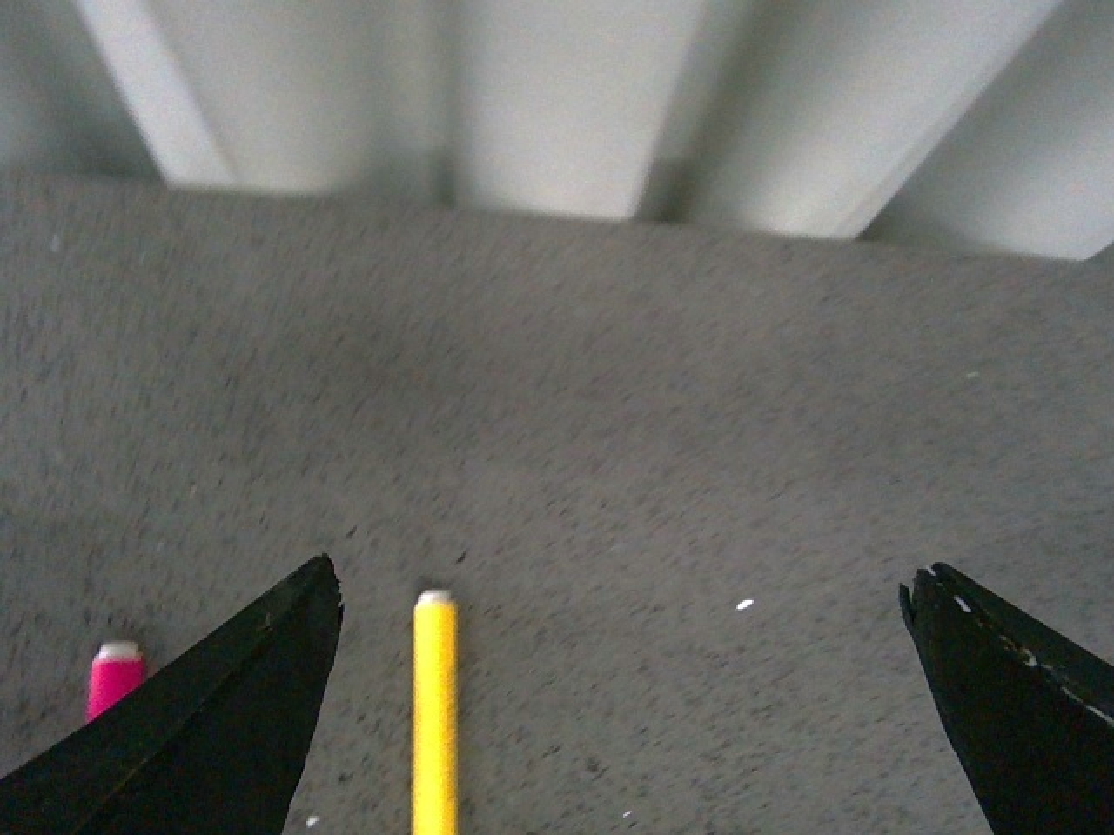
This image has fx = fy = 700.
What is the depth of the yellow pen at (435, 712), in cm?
27.7
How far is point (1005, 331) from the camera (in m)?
0.41
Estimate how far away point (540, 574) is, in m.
0.31
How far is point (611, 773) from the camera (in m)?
0.28
